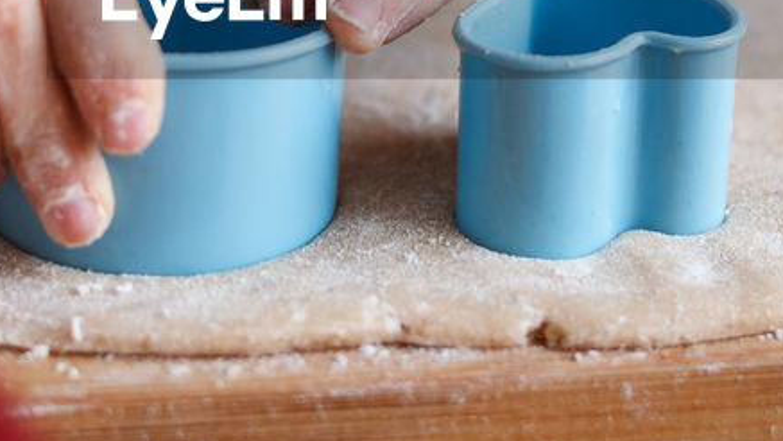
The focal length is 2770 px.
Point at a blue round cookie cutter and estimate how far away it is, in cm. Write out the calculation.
Position in the image: (210, 137)
Edge pixels: (146, 275), (269, 22)
Size in pixels = √((269 − 146)² + (275 − 22)²) = 281 px
Physical size ≈ 4.3 cm
Distance from the camera = focal length × physical size ÷ size in pixels = 2770 × 4.3 ÷ 281 = 42.4 cm
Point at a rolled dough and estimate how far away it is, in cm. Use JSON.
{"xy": [389, 233], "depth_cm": 44.0}
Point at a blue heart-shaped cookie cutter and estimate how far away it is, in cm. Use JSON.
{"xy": [593, 106], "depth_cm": 42.1}
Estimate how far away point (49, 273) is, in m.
0.43
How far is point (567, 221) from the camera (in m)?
0.43
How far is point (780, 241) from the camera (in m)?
0.44
